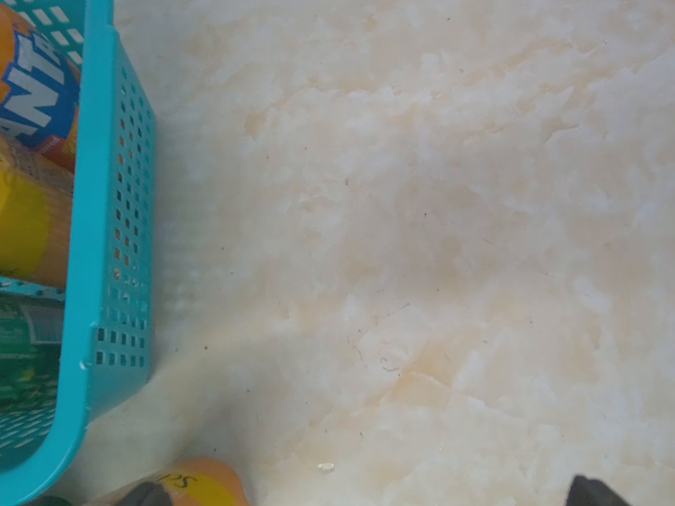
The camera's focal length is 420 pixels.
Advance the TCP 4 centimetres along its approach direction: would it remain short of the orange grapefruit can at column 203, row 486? yes
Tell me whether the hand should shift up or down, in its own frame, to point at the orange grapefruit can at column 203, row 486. down
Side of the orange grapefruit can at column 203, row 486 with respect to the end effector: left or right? left
